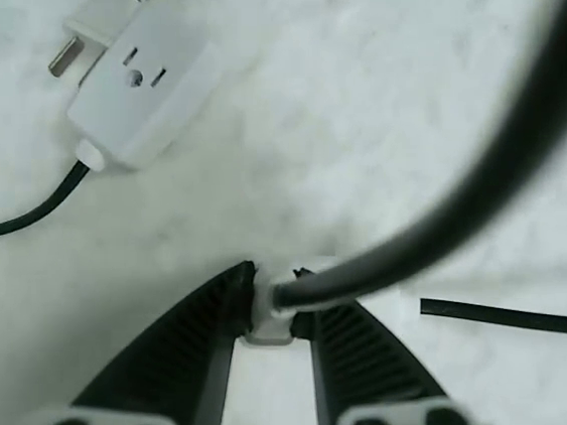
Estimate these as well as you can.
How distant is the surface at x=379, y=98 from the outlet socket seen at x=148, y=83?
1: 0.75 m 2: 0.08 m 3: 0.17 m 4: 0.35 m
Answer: 2
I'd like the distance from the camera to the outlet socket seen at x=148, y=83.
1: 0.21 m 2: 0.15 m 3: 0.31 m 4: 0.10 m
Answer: 2
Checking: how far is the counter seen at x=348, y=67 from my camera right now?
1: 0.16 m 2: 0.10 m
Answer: 1
